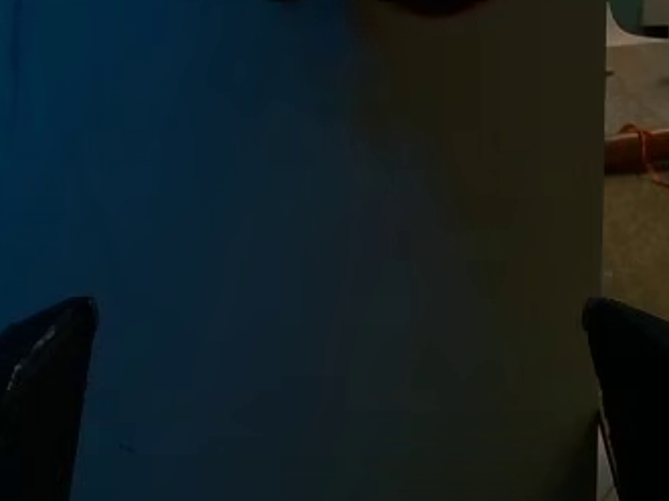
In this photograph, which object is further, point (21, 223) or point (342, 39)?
point (342, 39)

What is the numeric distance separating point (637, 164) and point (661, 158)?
1.9cm

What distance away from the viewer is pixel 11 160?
0.476 feet

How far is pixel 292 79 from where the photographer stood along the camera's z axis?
0.199m

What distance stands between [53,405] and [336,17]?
14.2 cm

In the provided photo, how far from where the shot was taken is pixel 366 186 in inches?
9.03

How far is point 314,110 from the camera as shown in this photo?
0.206 m

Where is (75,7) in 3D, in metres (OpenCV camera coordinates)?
(-0.049, -0.046, 0.151)

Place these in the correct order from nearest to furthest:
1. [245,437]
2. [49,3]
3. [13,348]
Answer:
[13,348] → [49,3] → [245,437]

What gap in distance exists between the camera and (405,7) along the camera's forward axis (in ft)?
0.674

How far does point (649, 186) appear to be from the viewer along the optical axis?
65.2 cm

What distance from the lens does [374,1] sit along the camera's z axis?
0.215 m

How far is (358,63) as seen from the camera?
0.217 m

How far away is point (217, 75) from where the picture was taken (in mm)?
180

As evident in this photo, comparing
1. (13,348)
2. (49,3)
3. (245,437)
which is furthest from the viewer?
(245,437)

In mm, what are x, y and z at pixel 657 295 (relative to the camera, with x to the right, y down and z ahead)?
(192, 27, 504)

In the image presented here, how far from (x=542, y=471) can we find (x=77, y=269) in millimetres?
252

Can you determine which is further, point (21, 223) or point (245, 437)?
point (245, 437)

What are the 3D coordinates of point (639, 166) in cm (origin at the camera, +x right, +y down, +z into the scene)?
(24.4, -6.8, 67.6)

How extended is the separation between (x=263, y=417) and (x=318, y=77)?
0.283ft

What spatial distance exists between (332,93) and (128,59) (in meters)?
0.064

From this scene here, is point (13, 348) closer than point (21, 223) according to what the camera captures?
Yes
